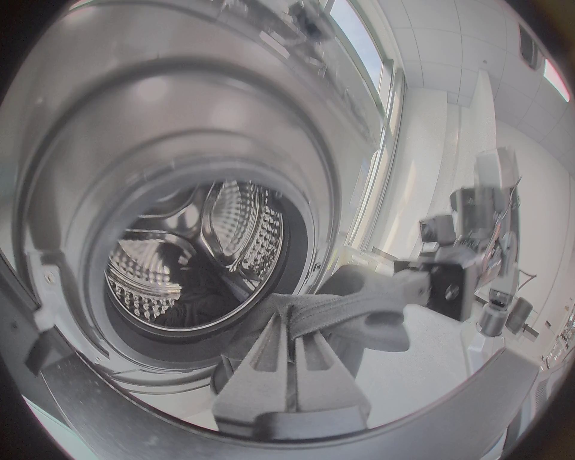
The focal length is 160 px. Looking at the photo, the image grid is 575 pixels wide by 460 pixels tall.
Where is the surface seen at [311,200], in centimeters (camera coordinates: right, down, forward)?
(3.7, -4.3, 22.2)

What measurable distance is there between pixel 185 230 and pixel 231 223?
0.501 ft

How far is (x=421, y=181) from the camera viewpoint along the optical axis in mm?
1633

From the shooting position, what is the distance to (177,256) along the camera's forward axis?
0.413m

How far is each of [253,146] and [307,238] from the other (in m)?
0.163

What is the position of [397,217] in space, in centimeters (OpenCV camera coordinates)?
(156.6, -17.9, 191.5)

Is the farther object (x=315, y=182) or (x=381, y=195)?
(x=381, y=195)

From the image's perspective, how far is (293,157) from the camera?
0.168 meters

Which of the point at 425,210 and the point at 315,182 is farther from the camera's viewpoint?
the point at 425,210

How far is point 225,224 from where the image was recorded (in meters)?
0.468

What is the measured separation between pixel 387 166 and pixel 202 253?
90.79 inches

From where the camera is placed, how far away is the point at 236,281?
1.529 ft

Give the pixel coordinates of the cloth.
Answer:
(341, 305)

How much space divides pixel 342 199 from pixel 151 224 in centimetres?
43.2

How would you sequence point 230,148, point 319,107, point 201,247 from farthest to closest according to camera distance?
point 201,247 → point 319,107 → point 230,148

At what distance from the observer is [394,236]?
197.7cm

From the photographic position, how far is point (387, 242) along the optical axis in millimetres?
2052

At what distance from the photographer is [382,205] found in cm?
200.8
